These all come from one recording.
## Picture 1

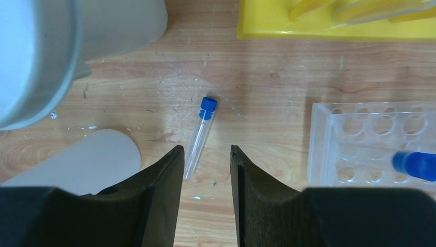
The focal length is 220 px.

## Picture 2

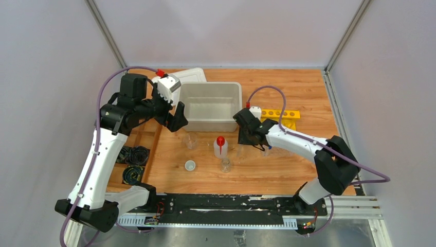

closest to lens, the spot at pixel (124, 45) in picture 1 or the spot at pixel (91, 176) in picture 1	The spot at pixel (124, 45) in picture 1.
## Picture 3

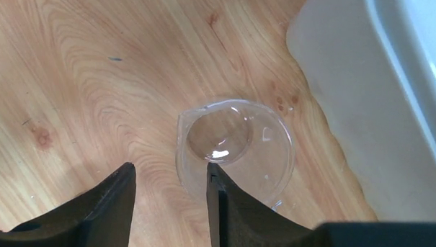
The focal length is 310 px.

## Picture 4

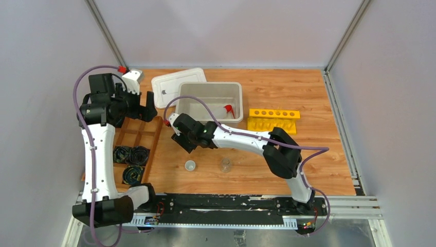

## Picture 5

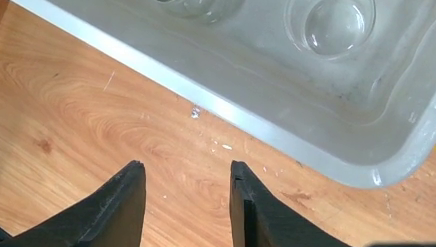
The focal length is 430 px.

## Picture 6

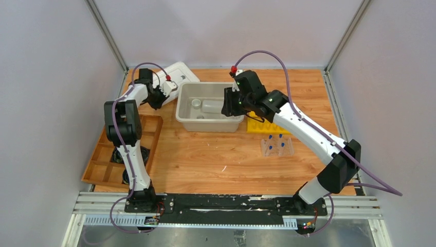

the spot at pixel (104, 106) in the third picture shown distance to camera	205 millimeters.
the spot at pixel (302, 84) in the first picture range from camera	177 millimeters.
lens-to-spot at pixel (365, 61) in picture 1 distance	165 millimeters.
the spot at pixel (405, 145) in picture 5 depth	201 millimeters.
